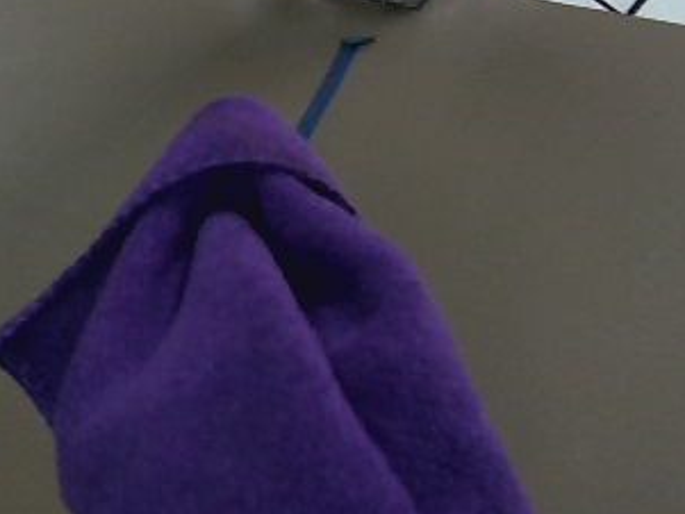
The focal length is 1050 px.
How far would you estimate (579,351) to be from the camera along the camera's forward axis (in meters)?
0.454

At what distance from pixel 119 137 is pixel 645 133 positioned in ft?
0.867

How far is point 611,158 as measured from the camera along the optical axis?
0.504 metres

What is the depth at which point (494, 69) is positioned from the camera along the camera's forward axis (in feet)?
1.778

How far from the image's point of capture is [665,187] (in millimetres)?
491

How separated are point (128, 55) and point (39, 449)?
0.235 metres

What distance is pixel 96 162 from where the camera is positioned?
0.544 meters

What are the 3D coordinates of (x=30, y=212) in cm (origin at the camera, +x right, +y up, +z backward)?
(-16.1, 2.2, -53.2)

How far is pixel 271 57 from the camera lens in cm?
56.7

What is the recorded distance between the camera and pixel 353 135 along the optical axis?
1.739 ft

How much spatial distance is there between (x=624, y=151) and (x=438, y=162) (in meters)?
0.086

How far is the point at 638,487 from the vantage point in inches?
16.56

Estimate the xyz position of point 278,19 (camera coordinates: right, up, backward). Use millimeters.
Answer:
(-35, 134, -583)

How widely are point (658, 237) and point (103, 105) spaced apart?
0.292 metres

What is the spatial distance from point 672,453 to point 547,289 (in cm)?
8.4

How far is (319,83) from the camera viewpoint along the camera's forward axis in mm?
552

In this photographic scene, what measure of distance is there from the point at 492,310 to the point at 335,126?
0.131 meters

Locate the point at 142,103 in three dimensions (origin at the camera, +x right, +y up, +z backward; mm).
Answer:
(-109, 84, -563)
